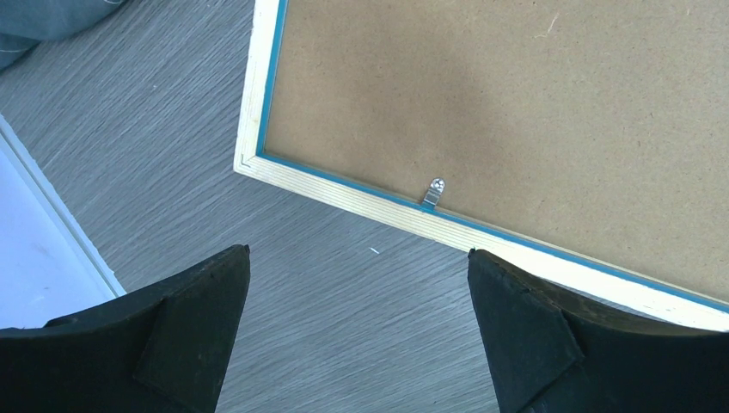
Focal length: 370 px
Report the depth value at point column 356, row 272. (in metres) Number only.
0.257
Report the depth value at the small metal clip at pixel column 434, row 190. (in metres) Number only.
0.228
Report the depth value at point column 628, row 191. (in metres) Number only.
0.199
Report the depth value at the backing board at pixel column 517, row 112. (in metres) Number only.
0.205
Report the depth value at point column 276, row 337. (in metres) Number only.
0.289
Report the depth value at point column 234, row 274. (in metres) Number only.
0.132
